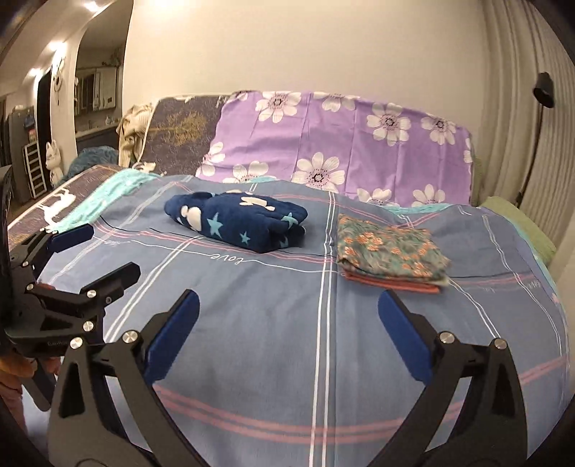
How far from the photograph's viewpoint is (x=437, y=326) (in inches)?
10.61

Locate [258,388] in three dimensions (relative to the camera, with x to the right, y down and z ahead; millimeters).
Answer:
(-34, 186, 204)

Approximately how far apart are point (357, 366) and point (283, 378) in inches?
3.70

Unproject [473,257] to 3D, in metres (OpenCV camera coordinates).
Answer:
(0.556, 0.091, 0.486)

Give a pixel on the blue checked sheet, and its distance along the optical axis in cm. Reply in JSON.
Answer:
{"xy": [273, 323], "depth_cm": 29.0}

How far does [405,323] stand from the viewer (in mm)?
82

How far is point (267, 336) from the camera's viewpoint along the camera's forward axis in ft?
0.886

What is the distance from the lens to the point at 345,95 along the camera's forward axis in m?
1.023

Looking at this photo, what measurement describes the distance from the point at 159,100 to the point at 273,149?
88.3cm

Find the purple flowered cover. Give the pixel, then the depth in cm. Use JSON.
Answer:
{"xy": [345, 144], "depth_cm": 98.7}

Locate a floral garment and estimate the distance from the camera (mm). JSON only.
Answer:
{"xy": [390, 252], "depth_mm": 375}

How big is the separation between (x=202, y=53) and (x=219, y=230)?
1.300 metres

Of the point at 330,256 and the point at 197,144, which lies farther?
the point at 197,144

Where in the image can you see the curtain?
(532, 108)

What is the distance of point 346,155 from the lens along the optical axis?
988 mm

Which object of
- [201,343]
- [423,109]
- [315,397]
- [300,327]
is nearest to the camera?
[315,397]

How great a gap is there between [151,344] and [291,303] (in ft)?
0.911

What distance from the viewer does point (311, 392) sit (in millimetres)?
202

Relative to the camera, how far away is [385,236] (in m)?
0.414

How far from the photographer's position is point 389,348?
0.247 metres

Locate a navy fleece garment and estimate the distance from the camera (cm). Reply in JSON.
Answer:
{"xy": [237, 221], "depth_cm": 45.5}

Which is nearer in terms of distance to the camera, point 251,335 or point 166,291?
point 251,335
